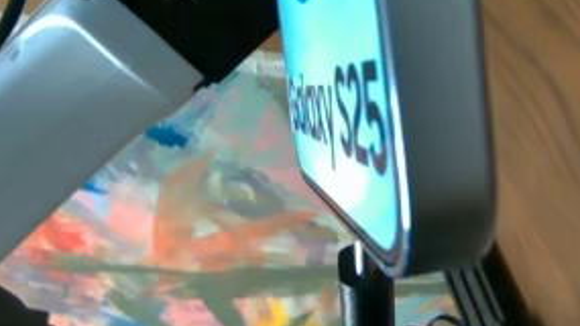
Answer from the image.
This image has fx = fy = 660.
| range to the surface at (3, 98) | 24 centimetres |
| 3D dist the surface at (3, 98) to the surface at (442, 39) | 22 centimetres |
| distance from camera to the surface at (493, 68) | 60 centimetres |
